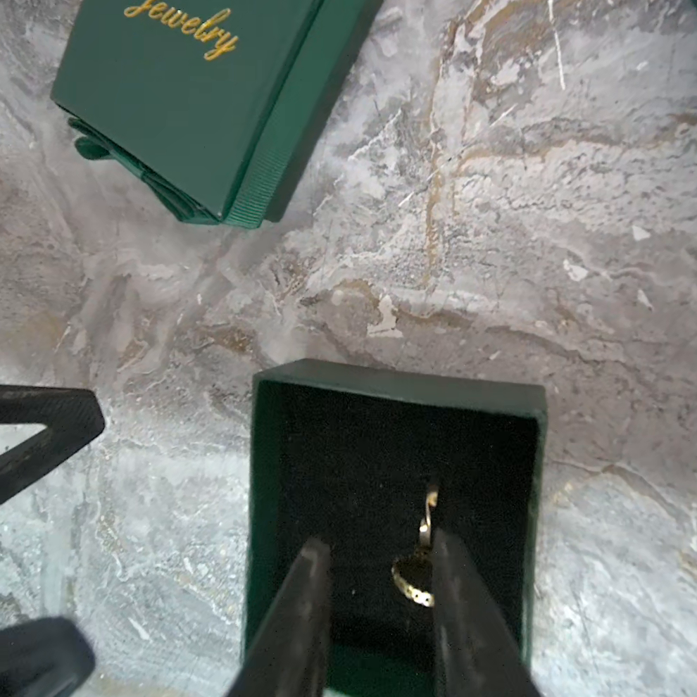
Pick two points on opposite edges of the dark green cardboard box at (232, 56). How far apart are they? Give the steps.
True span ≈ 8.8 cm
Edge pixels: (83, 0), (337, 95)
Span in pixels = √((337 - 83)² + (95 - 0)²) = 271 px
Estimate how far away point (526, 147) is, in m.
0.145
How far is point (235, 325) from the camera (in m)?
0.180
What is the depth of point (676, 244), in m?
0.132
